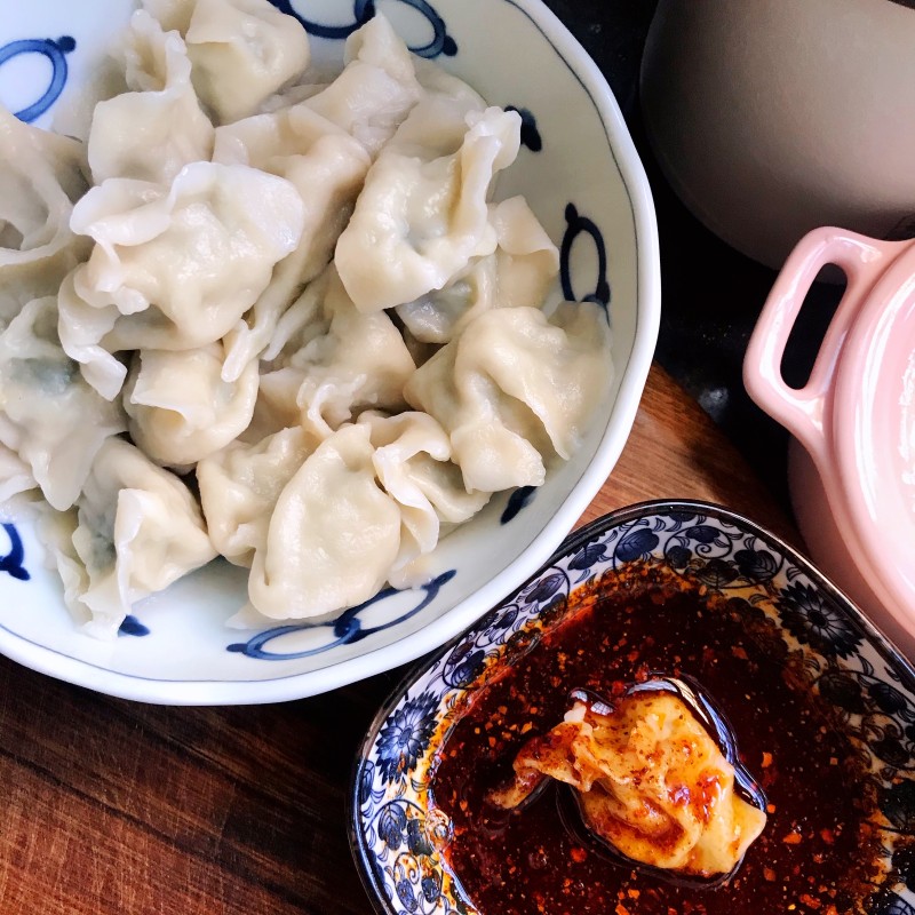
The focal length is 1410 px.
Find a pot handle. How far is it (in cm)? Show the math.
Position in the image: (785, 316)
Edge pixels: (778, 421), (846, 231)
Span in pixels = √((846 - 778)² + (421 - 231)²) = 202 px
Real span ≈ 4.2 cm
Distance = focal length × real span / span in pixels = 1410 × 4.2 / 202 = 29.3 cm
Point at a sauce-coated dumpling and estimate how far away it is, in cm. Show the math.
Position in the image: (644, 782)
Edge pixels: (536, 737), (756, 835)
Span in pixels = √((756 - 536)² + (835 - 737)²) = 241 px
Real span ≈ 5.2 cm
Distance = focal length × real span / span in pixels = 1410 × 5.2 / 241 = 30.4 cm
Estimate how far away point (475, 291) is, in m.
0.280
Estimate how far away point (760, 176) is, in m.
0.299
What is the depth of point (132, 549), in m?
0.265
